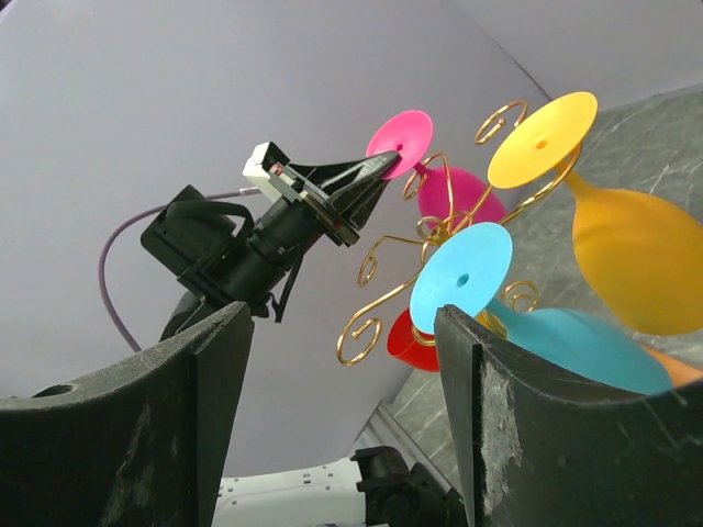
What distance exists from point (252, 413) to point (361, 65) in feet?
2.175

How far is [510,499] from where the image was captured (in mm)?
78

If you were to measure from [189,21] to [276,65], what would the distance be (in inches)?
5.85

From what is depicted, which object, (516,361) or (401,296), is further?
(401,296)

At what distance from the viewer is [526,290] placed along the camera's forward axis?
2.341 feet

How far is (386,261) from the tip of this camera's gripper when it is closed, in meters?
0.683

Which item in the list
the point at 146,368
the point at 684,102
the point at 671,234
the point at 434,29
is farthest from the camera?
the point at 434,29

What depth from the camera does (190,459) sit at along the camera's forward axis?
9.6 cm

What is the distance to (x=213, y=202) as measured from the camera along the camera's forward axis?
39.7cm

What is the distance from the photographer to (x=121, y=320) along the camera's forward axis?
0.708 meters

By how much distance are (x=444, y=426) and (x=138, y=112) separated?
70.0 centimetres

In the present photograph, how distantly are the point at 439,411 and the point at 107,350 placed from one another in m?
0.561

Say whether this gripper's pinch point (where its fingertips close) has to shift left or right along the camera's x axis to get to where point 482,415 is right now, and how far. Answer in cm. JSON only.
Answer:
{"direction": "right", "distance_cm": 2.9}

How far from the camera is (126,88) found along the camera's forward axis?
0.674 metres

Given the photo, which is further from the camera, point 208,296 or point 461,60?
point 461,60

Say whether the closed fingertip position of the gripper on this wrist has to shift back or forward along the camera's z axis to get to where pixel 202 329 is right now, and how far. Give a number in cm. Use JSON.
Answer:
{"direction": "back", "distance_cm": 3.5}

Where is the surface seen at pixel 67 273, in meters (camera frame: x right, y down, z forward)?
(-0.462, 0.021, 0.677)

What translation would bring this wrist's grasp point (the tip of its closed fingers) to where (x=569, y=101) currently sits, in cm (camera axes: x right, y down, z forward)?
(13.2, -11.4, 11.3)

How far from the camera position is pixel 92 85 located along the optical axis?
0.660m

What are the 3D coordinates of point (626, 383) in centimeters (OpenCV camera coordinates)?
(16.0, 7.4, 25.6)

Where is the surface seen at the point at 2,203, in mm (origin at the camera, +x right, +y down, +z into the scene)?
(-537, -85, 642)

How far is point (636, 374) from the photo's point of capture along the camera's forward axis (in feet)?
0.854

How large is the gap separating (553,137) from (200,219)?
0.294 meters

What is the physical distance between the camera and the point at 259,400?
0.787 meters

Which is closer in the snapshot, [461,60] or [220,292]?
[220,292]

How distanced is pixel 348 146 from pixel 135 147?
354mm

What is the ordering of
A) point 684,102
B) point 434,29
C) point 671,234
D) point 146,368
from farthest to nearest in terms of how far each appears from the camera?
point 434,29
point 684,102
point 671,234
point 146,368
